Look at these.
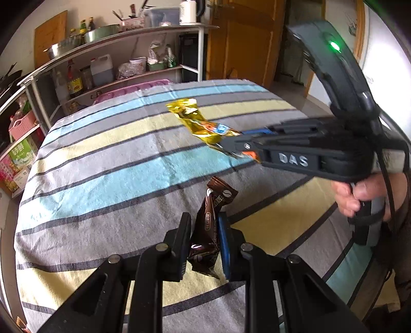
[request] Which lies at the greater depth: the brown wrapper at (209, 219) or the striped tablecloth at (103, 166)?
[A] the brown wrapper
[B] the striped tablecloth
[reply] [B] the striped tablecloth
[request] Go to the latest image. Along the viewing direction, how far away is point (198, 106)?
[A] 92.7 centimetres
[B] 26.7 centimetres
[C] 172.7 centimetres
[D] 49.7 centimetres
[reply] [B] 26.7 centimetres
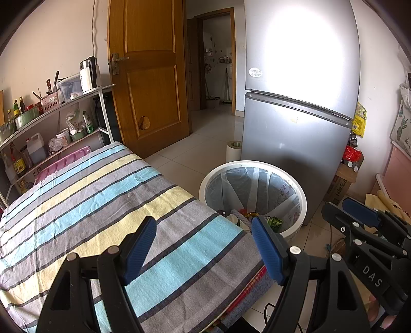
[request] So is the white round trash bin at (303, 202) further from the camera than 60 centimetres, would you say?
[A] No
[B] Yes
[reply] [A] No
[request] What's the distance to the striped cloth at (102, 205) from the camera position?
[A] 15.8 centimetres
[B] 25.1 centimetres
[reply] [B] 25.1 centimetres
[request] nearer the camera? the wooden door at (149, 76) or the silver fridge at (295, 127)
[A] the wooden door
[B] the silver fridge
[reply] [B] the silver fridge
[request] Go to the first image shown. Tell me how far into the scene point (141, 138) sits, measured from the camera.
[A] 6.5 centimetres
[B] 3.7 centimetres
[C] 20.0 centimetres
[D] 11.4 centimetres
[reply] [C] 20.0 centimetres
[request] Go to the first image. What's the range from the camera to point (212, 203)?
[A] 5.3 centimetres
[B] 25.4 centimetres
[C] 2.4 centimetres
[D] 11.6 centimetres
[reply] [D] 11.6 centimetres
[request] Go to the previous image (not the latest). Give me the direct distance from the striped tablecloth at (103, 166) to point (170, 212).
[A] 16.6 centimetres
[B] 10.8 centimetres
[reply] [B] 10.8 centimetres
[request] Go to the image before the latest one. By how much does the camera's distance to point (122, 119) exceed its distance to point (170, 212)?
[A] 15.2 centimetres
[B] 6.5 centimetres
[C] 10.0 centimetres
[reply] [C] 10.0 centimetres
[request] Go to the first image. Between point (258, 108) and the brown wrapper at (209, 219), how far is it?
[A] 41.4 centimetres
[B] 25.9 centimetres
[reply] [B] 25.9 centimetres
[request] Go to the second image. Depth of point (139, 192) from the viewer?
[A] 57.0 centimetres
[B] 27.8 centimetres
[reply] [B] 27.8 centimetres
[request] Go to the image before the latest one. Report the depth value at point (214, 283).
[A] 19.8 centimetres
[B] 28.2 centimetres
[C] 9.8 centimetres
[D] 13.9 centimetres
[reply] [C] 9.8 centimetres
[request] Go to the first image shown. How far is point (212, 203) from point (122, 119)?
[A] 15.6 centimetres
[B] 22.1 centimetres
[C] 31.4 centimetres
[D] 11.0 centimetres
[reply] [B] 22.1 centimetres
